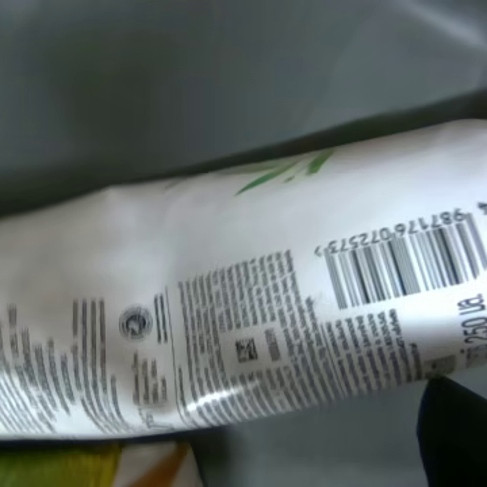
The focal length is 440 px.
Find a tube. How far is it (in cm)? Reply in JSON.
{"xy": [260, 290], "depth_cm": 9.7}
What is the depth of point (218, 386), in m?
0.10
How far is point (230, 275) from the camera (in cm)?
10.1
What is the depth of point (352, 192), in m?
0.10
